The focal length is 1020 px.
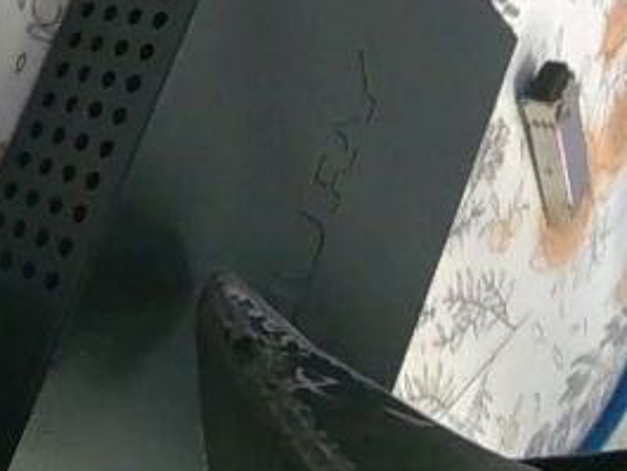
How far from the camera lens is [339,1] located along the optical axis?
17.1cm

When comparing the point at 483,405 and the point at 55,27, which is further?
the point at 483,405

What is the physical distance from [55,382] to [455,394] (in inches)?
7.45

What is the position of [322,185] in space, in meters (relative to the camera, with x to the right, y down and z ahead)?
(0.001, -0.009, 0.179)

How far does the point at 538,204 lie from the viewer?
325 millimetres

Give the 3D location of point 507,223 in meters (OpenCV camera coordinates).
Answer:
(0.053, -0.004, 0.311)

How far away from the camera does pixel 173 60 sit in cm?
14.2

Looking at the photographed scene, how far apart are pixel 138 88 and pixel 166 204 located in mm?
17

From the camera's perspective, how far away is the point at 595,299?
0.384m

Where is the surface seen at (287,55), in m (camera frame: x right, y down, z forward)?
(-0.005, -0.029, 0.163)

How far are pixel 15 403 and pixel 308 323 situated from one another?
64 millimetres

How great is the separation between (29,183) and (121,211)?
1.7 cm

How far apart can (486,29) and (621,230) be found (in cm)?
19.4

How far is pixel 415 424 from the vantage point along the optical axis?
9.4 cm

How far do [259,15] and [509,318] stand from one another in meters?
0.194

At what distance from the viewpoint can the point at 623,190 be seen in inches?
15.10

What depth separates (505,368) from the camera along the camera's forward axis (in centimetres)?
33.3

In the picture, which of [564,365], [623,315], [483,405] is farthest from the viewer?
[623,315]

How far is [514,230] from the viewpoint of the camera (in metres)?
0.316

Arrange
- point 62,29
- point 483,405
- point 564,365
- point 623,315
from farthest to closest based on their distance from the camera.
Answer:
point 623,315 > point 564,365 > point 483,405 > point 62,29

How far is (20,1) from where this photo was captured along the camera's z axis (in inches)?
5.78

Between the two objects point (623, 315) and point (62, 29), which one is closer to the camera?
point (62, 29)
